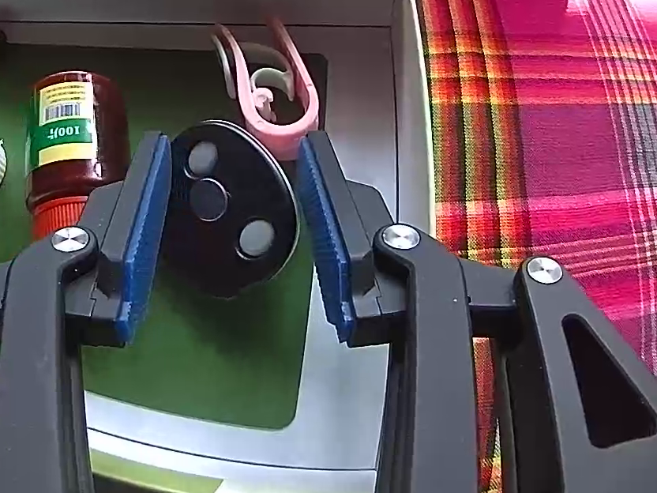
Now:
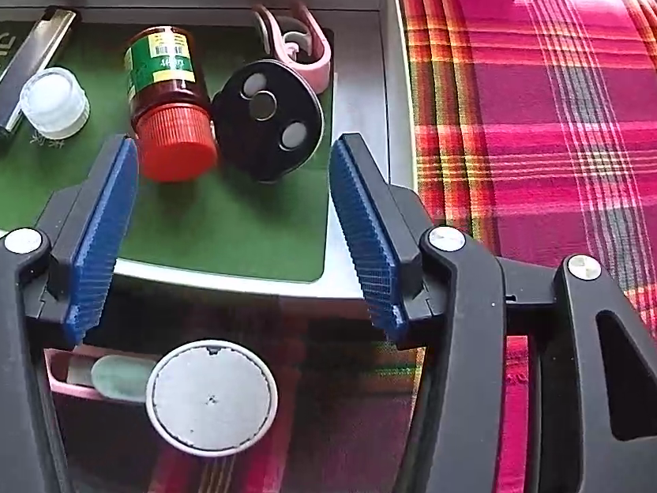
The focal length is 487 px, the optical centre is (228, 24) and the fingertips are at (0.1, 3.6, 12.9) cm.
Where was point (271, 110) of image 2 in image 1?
[219, 207]
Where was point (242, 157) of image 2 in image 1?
[186, 260]
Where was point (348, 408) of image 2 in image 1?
out of view
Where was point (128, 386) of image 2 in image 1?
out of view
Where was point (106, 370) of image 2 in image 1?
out of view
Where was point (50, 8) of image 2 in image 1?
out of view
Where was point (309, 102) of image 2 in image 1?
[278, 192]
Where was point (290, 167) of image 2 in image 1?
[253, 283]
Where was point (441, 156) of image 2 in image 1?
[469, 250]
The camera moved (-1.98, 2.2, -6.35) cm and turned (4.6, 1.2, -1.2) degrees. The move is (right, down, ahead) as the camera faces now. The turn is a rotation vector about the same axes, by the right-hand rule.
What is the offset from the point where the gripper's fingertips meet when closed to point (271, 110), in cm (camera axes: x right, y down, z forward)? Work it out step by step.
Match in image 1: (219, 207)
Lens distortion: small
Without the rotation = (219, 207) rotated by (-4.6, -1.2, 1.2) degrees = (204, 253)
Disparity in y = 253 - 110 = 143 px
Pixels from centre = 253 - 24 = 229 px
Depth = (focal length * move down - pixels from centre * move ahead) / disparity = (487 * 2.2 - 229 * (-6.35)) / 143 = (1071.4 - (-1454.15)) / 143 = 2525.55 / 143 = 17.7 cm
Right of the camera = (x - centre x) * depth / focal length = (271 - 228) * 17.7 / 487 = 1.6 cm
Down from the camera = (y - centre y) * depth / focal length = (110 - 24) * 17.7 / 487 = 3.1 cm
From the fingertips = (right, down, depth) - fingertips = (1.6, 3.1, 17.7) - (0.1, 3.6, 12.9) = (1.5, -0.5, 4.8) cm
Between the fingers? no
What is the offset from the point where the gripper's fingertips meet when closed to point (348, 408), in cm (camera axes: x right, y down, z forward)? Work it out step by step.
Match in image 1: out of view, so can't triangulate
Depth ≈ 11.3 cm
Right of the camera ≈ 3.7 cm
Down from the camera ≈ 11.9 cm
From the fingertips = (right, down, depth) - fingertips = (3.7, 11.9, 11.3) - (0.1, 3.6, 12.9) = (3.6, 8.3, -1.6) cm
Between the fingers? no
